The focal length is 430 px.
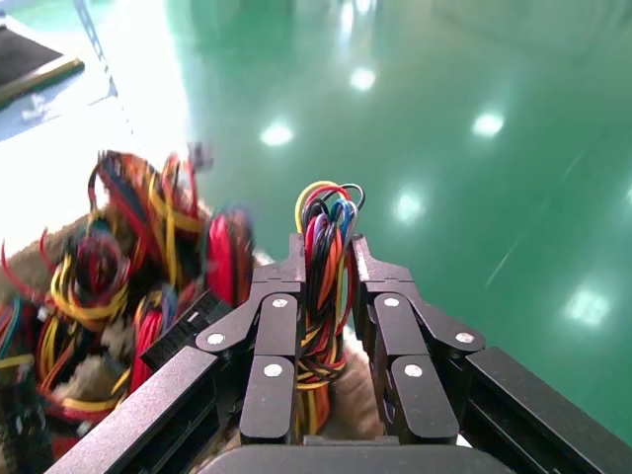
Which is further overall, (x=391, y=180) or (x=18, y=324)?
(x=391, y=180)

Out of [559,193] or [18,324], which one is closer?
[18,324]

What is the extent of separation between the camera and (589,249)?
137.4 cm

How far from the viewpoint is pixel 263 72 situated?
81.24 inches

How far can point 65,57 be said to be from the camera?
149.6 centimetres

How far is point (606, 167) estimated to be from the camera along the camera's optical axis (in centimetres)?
162.5

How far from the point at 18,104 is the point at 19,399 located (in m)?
1.497

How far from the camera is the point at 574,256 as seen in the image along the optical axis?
1359 mm

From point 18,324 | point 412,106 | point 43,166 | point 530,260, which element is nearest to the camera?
point 18,324

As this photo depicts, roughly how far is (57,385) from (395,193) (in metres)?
1.372

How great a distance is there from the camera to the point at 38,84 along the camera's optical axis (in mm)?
1441

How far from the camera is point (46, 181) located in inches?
28.03

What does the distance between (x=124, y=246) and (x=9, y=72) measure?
159.1 cm

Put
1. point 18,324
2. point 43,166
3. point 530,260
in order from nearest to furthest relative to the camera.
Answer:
point 18,324 < point 43,166 < point 530,260

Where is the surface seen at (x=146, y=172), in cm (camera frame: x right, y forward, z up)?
(-10.7, 26.8, 4.1)

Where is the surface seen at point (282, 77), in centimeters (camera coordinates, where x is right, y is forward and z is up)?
(-15.8, 203.5, 75.3)

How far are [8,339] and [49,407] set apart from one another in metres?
0.052

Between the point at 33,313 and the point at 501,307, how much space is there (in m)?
1.211

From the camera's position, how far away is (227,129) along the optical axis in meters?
1.768

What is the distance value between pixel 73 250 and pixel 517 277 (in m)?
1.302

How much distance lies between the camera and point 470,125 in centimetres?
178.6

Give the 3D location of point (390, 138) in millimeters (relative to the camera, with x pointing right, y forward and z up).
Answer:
(295, 1737, 392)

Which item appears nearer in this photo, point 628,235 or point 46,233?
point 46,233
